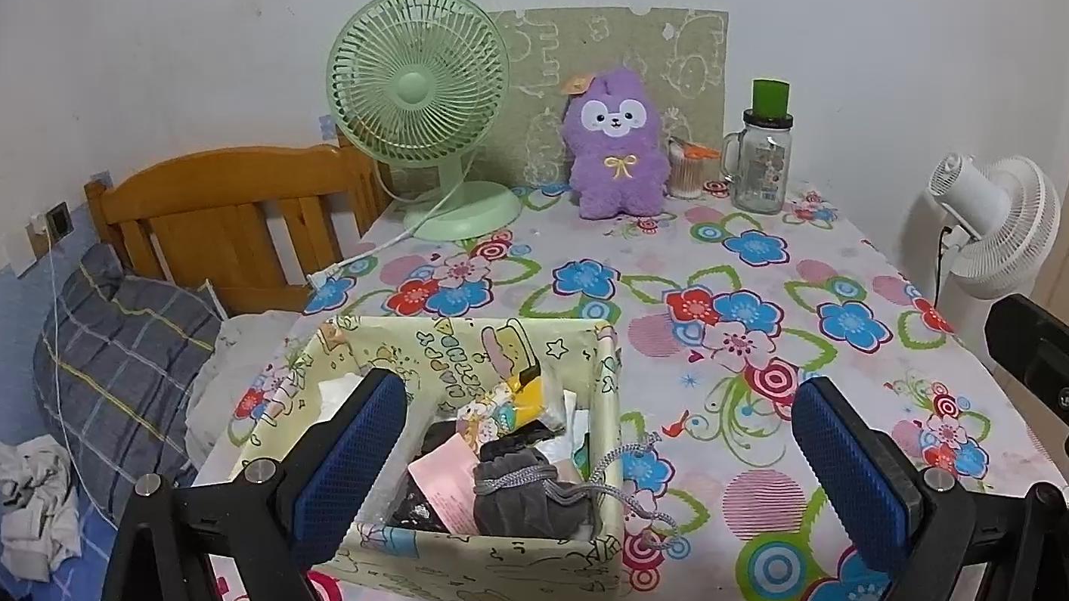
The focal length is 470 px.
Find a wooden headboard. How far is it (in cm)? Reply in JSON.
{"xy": [228, 204], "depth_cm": 70.0}
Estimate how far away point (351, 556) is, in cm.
16.3
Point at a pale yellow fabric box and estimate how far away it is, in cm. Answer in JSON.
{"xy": [456, 562], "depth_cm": 15.5}
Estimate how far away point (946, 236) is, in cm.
67.5
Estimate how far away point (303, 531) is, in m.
0.05
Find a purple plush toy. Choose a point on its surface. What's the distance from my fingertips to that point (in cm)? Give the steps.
Where the fingertips would meet: at (594, 362), depth ≈ 13.1 cm
Purple plush toy: at (613, 143), depth ≈ 62.1 cm
Ahead = object depth − fingertip depth = 62.1 − 13.1 = 49.0 cm
Right of the fingertips ≈ 2.4 cm
Down from the fingertips ≈ -16.7 cm
Total distance = √(ahead² + right² + down²) = √(49.0² + 2.4² + (-16.7)²) = 51.8 cm
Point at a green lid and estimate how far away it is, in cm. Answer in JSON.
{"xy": [770, 97], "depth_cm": 58.1}
